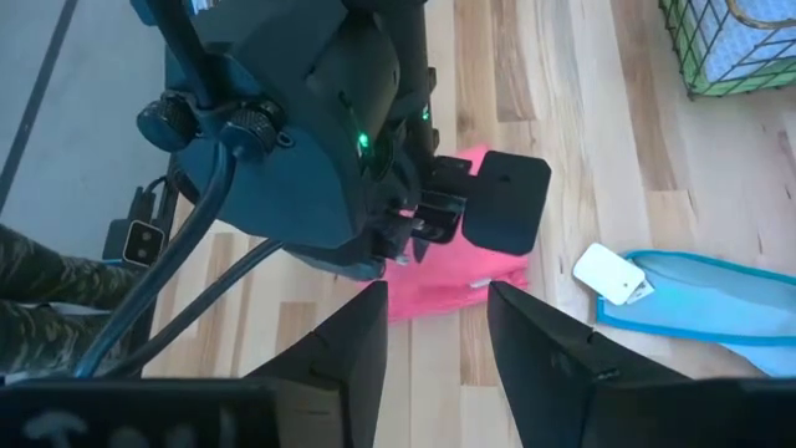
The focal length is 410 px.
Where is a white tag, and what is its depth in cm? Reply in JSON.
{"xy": [612, 274], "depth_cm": 34.4}
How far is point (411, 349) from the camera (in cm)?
37.0
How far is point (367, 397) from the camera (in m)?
0.076
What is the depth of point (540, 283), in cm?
36.9
